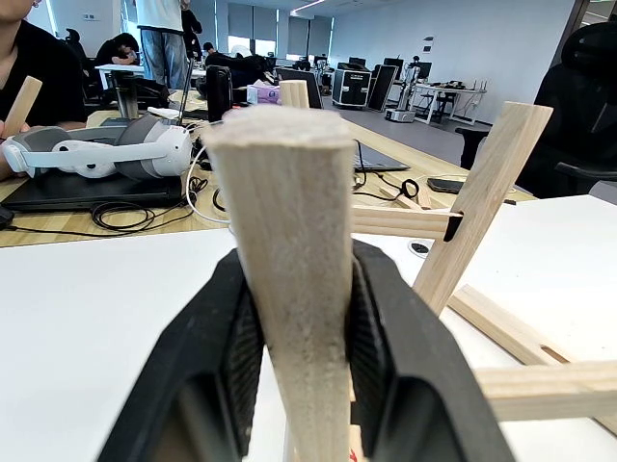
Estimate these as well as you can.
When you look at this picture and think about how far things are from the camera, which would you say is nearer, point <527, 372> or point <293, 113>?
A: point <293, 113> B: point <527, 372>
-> A
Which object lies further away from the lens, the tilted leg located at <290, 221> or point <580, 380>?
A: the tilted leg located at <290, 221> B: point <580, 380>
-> B
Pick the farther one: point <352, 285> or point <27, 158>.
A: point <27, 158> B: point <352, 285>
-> A
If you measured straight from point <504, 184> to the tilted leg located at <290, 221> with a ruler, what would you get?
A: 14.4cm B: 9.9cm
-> A
